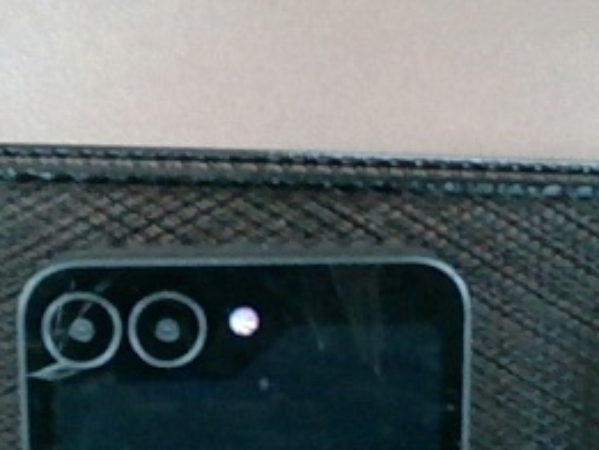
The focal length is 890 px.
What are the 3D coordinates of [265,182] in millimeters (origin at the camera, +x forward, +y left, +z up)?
(213, 8, 10)

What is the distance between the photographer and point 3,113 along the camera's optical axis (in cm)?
21.5

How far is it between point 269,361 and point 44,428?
3.7 cm

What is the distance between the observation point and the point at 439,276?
0.475ft

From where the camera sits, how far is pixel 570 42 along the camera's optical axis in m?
0.22

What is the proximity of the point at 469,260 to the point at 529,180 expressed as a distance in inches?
0.99

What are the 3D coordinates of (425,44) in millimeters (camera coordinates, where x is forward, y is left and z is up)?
(222, -31, 45)

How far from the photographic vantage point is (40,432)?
0.461 feet

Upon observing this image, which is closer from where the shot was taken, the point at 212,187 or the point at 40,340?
the point at 40,340

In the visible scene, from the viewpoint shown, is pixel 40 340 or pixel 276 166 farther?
pixel 276 166

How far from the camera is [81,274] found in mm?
138

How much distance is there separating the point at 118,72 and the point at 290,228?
2.24 inches

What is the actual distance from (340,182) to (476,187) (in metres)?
0.03

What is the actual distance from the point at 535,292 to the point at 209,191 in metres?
0.09

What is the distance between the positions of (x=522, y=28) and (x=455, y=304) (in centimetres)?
10.4

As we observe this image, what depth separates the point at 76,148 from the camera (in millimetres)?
216

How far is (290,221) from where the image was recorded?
221mm

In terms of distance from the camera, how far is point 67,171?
0.692 ft

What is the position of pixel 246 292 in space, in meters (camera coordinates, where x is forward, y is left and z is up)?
(0.142, 0.008, -0.011)

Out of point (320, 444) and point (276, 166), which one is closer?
point (320, 444)

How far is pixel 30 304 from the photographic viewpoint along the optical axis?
0.452 ft
